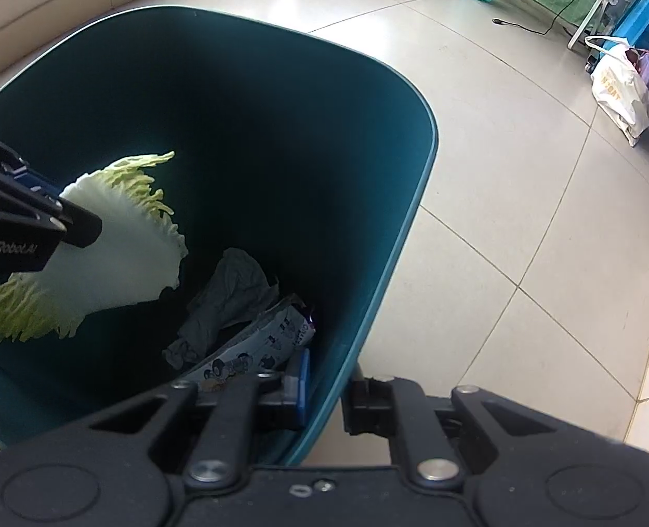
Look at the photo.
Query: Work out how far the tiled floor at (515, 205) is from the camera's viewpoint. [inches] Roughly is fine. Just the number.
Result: 22
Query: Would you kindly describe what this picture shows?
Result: A black gripper holds a pale cabbage leaf over a dark teal bin containing a crumpled grey item and a printed wrapper, with light floor tiles and a white bag off to the right.
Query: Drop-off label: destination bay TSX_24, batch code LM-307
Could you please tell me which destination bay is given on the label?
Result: TSX_24
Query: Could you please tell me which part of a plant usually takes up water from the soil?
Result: The roots
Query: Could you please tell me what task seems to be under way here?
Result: A gripper seems to be dropping a leafy piece of cabbage into a bin.
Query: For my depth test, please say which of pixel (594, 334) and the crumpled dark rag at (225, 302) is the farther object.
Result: pixel (594, 334)
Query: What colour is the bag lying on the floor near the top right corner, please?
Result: Mostly white
